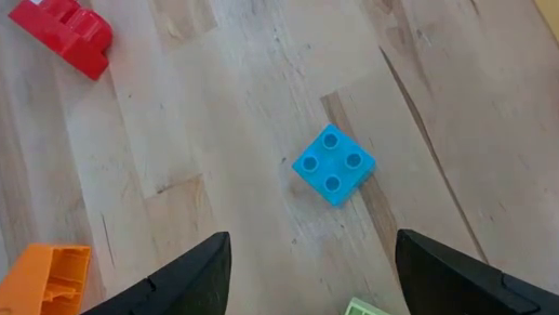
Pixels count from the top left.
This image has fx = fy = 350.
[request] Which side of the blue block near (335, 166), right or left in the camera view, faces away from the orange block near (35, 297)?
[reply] Right.
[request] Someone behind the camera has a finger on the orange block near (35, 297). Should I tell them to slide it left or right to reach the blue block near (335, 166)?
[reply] Right.
